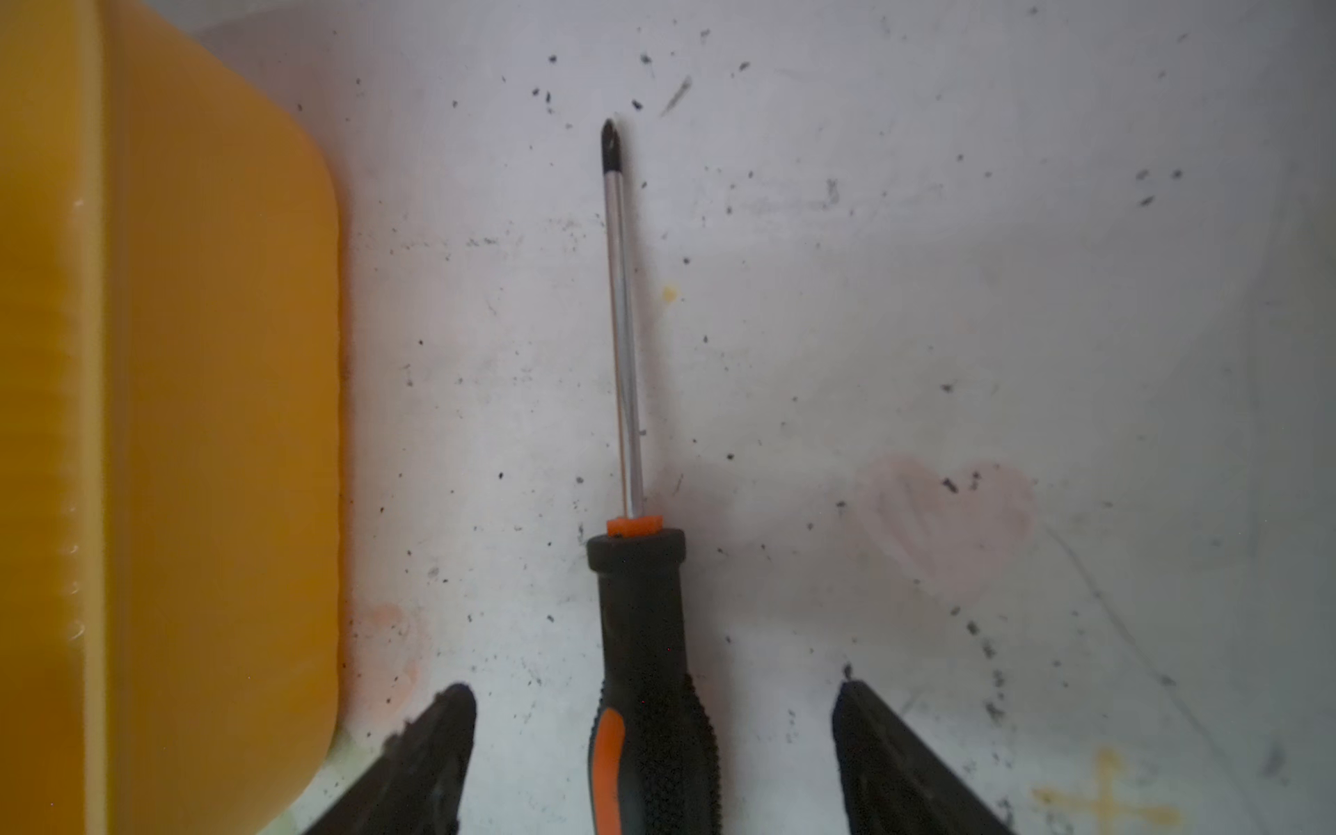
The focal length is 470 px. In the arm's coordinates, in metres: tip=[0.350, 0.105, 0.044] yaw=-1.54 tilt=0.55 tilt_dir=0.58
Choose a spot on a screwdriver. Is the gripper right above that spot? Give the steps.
Screwdriver: pixel (651, 740)
Where the gripper would land: (671, 667)
Gap right in the image ≈ -0.002 m
Gap up in the image ≈ -0.014 m
Image right, in the arm's axes = (cos(yaw), sin(yaw)) = (cos(-1.54), sin(-1.54)) = (0.031, -1.000)
Image up, in the arm's axes = (-sin(yaw), cos(yaw)) = (1.000, 0.031)
Move = gap right × image right + gap up × image up = -0.002 × (0.031, -1.000) + (-0.014) × (1.000, 0.031) = (-0.014, 0.002) m
New position = tip + move = (0.350, 0.105) + (-0.014, 0.002) = (0.336, 0.107) m
Length of the move = √((-0.014)² + 0.002²) = 0.014 m
Lined up (within 0.02 m)? 0.014 < 0.02, so yes
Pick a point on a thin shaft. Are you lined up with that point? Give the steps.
Thin shaft: pixel (623, 340)
Where the gripper would land: (671, 667)
Gap right in the image ≈ -0.017 m
Gap up in the image ≈ 0.075 m
Image right, in the arm's axes = (cos(yaw), sin(yaw)) = (cos(-1.54), sin(-1.54)) = (0.031, -1.000)
Image up, in the arm's axes = (-sin(yaw), cos(yaw)) = (1.000, 0.031)
Move = gap right × image right + gap up × image up = -0.017 × (0.031, -1.000) + 0.075 × (1.000, 0.031) = (0.074, 0.019) m
New position = tip + move = (0.350, 0.105) + (0.074, 0.019) = (0.424, 0.124) m
Length of the move = √(0.074² + 0.019²) = 0.076 m
Lined up (within 0.02 m)? 0.076 ≥ 0.02, so no
